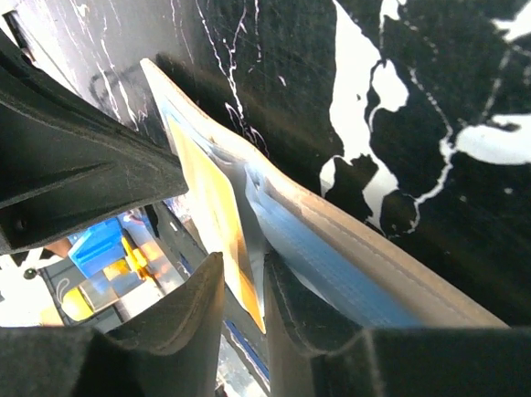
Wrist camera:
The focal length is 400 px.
Left or right: which way must the jaws travel to line up with the pale blue card at (316, 258)? Right
I need to center on the tan-gold card at (211, 203). Shift left or right? Left
Along the tool's pointing axis, how far past the tip is the tan-gold card at (211, 203) in cm? Roughly 1.6 centimeters
